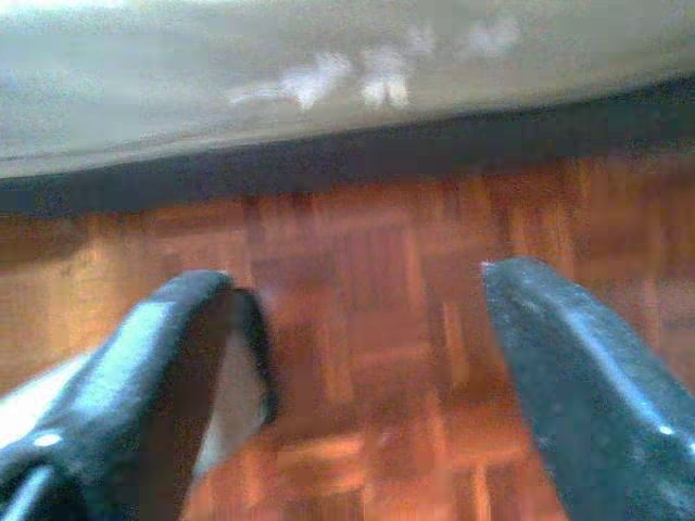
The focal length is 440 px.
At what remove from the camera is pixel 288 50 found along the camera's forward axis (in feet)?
0.952

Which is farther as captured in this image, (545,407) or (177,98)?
(177,98)

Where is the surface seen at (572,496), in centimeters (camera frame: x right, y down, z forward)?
(3.7, 4.0, 7.3)

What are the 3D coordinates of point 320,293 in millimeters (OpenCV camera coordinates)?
(-44, 61, 669)

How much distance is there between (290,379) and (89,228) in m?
0.370

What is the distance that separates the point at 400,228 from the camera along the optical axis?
67.4 centimetres

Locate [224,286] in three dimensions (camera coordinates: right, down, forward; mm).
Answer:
(-26, 7, 92)

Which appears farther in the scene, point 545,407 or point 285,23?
point 285,23

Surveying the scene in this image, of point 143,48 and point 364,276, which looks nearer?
point 143,48

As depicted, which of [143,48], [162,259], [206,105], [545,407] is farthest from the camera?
[162,259]

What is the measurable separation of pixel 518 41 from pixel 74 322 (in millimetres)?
672

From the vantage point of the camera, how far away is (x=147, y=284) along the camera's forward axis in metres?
0.647

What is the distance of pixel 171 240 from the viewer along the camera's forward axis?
0.650 m

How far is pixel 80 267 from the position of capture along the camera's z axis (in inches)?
25.34

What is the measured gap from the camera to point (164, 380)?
0.064 m

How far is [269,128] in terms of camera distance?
37.1cm

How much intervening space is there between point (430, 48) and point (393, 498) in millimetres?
643

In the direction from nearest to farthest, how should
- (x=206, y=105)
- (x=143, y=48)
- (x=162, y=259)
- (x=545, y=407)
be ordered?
(x=545, y=407)
(x=143, y=48)
(x=206, y=105)
(x=162, y=259)

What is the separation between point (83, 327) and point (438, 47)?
62.0cm

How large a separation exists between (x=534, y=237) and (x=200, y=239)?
51.9cm

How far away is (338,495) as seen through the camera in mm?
672

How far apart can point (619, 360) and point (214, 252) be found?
63.9 cm

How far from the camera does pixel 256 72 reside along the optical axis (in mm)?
303
